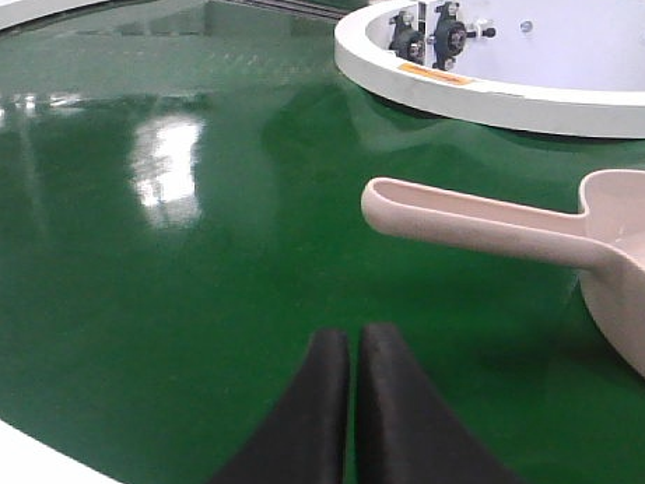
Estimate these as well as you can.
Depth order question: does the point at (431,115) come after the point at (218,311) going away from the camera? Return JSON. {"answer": true}
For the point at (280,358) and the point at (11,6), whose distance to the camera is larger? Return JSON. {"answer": "point at (11,6)"}
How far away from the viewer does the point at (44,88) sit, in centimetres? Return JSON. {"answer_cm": 76.2}
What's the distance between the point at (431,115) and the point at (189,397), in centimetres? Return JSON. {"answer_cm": 42.6}
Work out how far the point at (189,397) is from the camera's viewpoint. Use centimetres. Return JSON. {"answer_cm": 33.8}
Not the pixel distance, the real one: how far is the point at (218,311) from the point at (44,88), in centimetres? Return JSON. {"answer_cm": 48.4}
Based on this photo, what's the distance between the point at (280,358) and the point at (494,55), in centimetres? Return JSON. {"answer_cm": 89.0}
